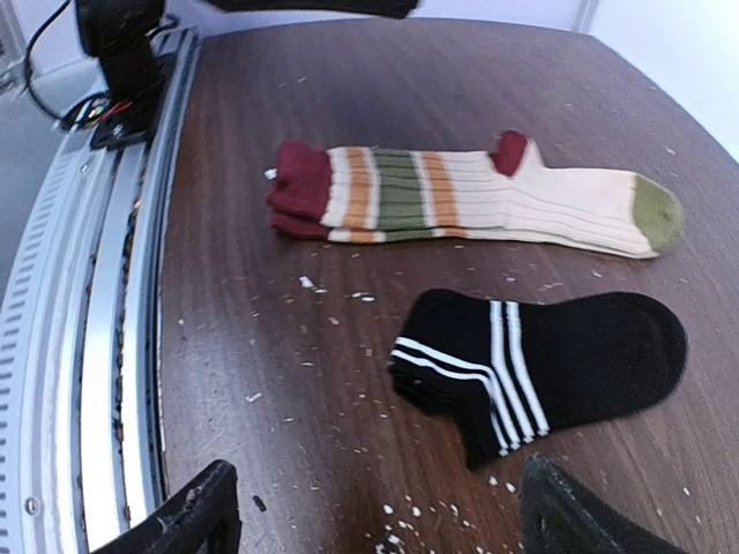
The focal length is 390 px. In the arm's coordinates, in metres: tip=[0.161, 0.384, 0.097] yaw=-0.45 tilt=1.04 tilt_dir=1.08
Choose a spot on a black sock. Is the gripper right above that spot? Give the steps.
Black sock: at (529, 374)
Spot straight below the gripper: (369, 502)
Offset right in the picture ≈ 0.087 m
Offset up in the picture ≈ 0.061 m
Picture right, in the arm's axes = (cos(yaw), sin(yaw)) = (cos(-0.45), sin(-0.45)) = (0.900, -0.435)
Picture up, in the arm's axes = (-sin(yaw), cos(yaw)) = (0.435, 0.900)
Move = offset right × picture right + offset up × picture up = 0.087 × (0.900, -0.435) + 0.061 × (0.435, 0.900) = (0.105, 0.017) m
New position = tip + move = (0.161, 0.384) + (0.105, 0.017) = (0.266, 0.401) m
Length of the move = √(0.105² + 0.017²) = 0.106 m
Lined up (within 0.02 m)? 0.106 ≥ 0.02, so no
